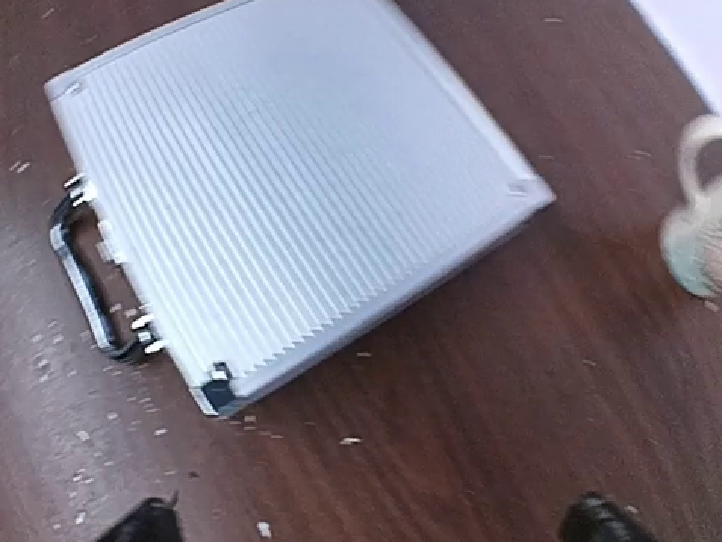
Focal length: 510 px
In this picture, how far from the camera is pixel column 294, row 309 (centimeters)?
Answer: 22.8 cm.
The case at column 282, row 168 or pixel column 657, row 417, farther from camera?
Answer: Pixel column 657, row 417.
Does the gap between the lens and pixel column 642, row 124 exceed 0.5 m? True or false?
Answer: False.
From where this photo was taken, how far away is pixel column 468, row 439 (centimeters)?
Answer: 28.5 cm.
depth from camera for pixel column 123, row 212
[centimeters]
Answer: 22.7 cm.
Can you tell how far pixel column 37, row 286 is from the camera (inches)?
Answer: 10.5 in.
